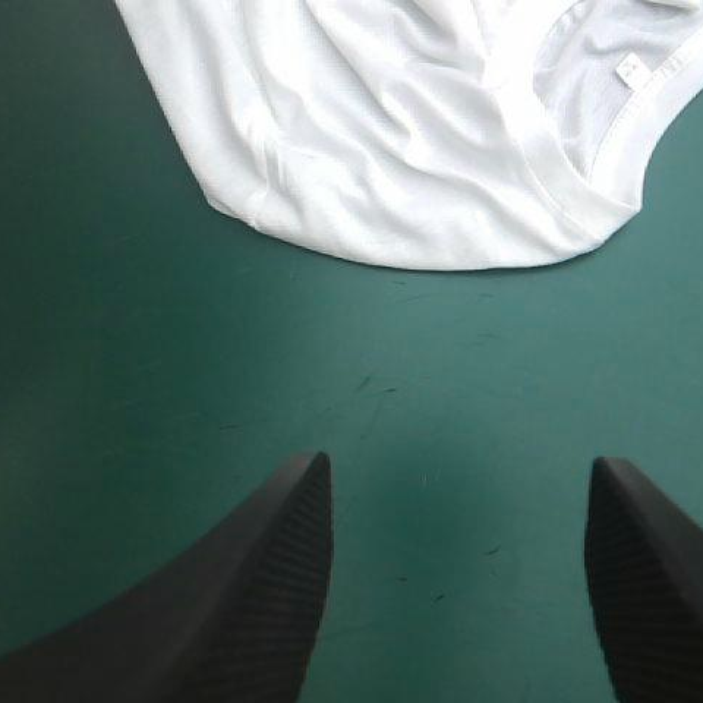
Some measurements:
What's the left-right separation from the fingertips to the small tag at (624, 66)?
93 mm to the right.
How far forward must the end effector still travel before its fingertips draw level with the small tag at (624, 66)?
Roughly 322 mm.
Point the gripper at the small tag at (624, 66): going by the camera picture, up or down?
Up.
